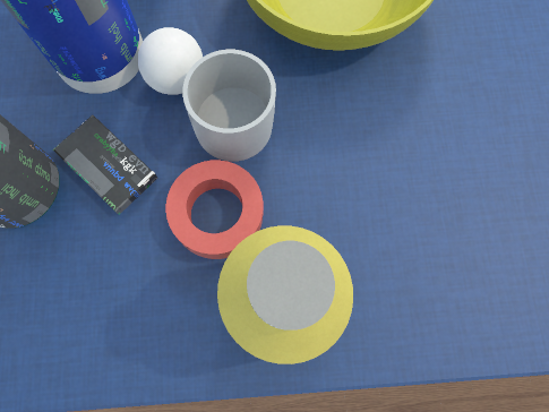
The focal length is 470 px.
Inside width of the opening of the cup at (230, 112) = 0.046 m
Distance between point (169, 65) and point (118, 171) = 0.070 m
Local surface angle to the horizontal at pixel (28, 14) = 90 degrees
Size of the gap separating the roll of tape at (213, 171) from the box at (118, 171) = 0.016 m
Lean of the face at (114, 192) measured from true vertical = 90 degrees
